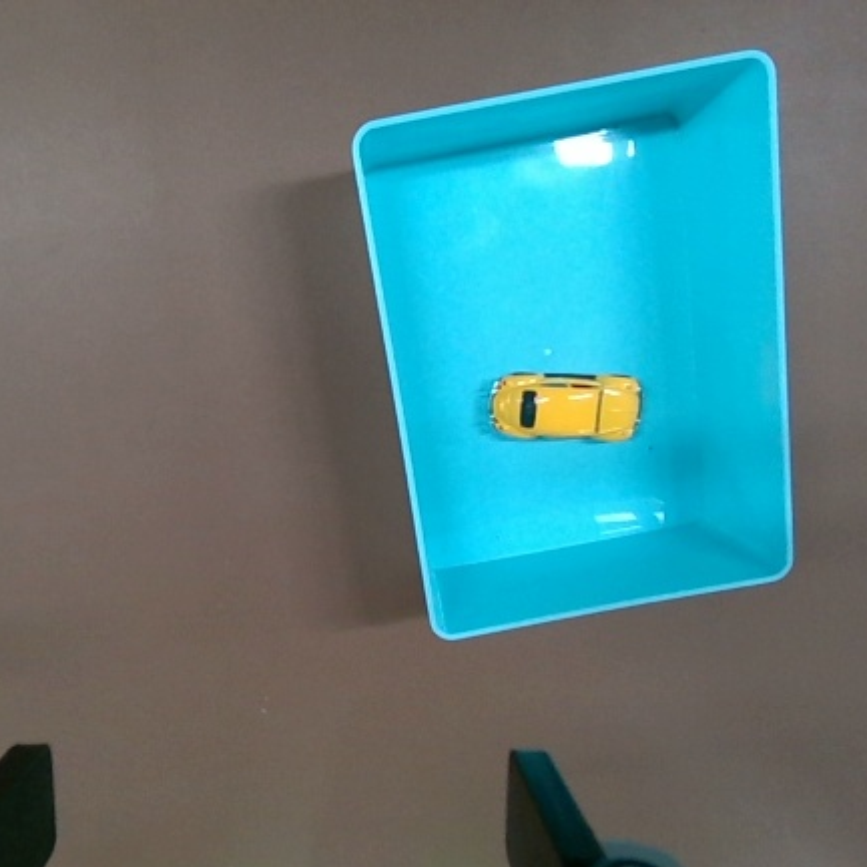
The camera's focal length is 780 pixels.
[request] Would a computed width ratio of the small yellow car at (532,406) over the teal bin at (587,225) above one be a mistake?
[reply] Yes
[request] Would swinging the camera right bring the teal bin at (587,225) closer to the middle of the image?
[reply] Yes
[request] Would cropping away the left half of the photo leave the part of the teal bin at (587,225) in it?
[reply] Yes
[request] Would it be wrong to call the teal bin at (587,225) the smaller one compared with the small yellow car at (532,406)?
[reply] Yes
